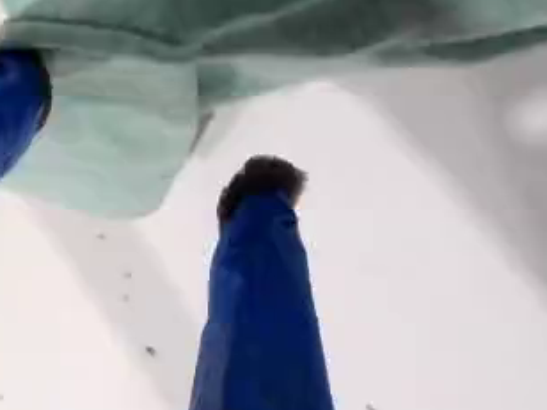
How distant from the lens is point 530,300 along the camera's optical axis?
0.705ft

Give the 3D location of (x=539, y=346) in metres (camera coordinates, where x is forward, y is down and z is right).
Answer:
(0.220, 0.036, 0.066)

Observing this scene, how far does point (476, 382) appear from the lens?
233 mm

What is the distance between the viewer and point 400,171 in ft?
0.698

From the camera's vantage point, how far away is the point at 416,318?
23.1 centimetres

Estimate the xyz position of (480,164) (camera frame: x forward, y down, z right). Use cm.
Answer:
(20.3, -0.9, 4.7)

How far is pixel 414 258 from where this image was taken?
22.2 centimetres

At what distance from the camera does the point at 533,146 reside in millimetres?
196

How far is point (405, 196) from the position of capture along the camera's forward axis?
0.215m

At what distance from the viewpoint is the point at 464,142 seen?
20.2cm

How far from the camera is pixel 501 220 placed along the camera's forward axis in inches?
8.17
